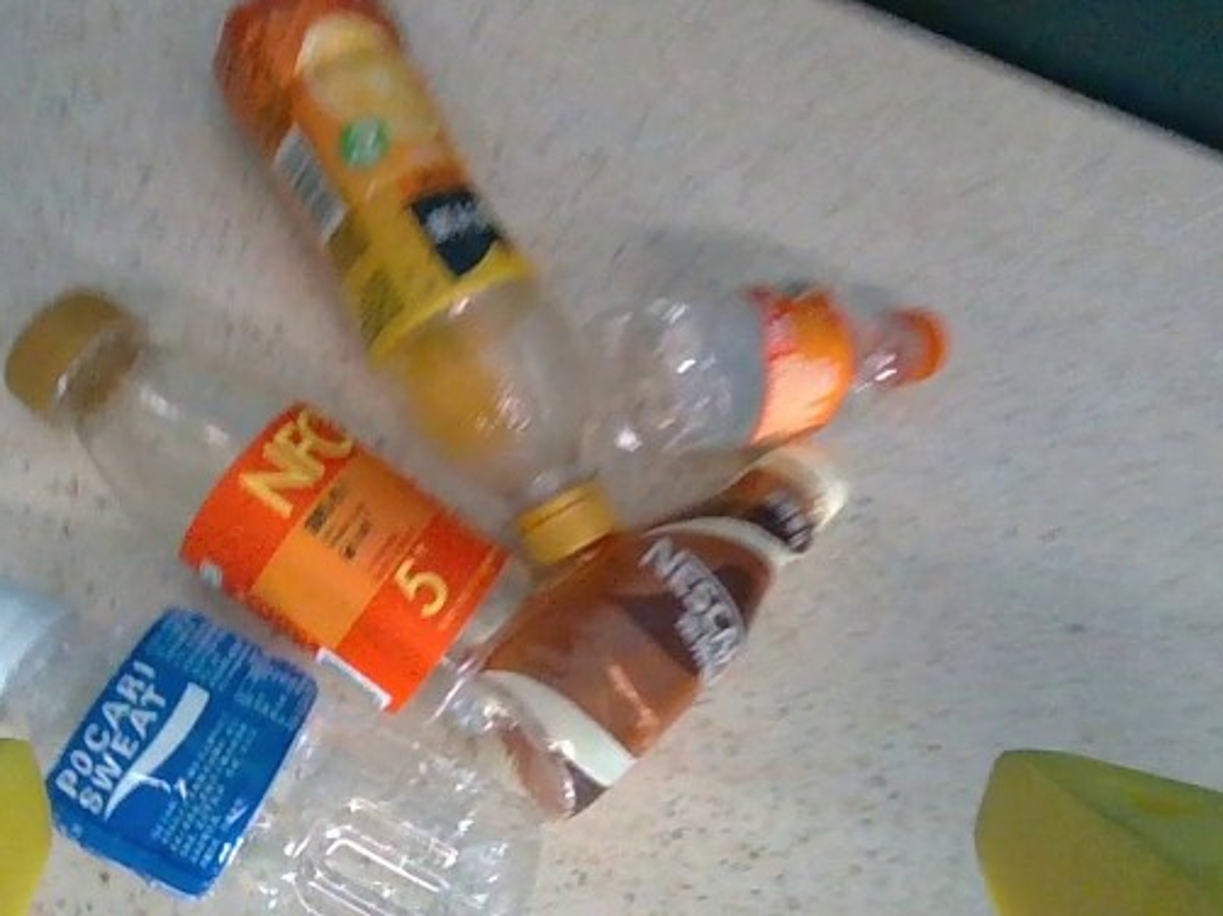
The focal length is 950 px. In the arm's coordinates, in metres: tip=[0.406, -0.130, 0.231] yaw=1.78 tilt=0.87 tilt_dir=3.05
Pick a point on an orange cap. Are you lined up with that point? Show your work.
Orange cap: pixel (931, 342)
Where the gripper would land, going straight down: (300, 788)
Gap right in the picture ~ 0.231 m
Gap up in the picture ~ 0.165 m
Picture right, in the arm's axes = (cos(yaw), sin(yaw)) = (cos(1.78), sin(1.78)) = (-0.208, 0.978)
Picture up, in the arm's axes = (-sin(yaw), cos(yaw)) = (-0.978, -0.208)
Move = gap right * picture right + gap up * picture up = 0.231 * (-0.208, 0.978) + 0.165 * (-0.978, -0.208) = (-0.209, 0.192) m
Goal = tip + move = (0.406, -0.130) + (-0.209, 0.192) = (0.197, 0.062) m
Distance to move = sqrt((-0.209)**2 + 0.192**2) = 0.284 m
Lined up (within 0.02 m)? 0.284 >= 0.02, so no
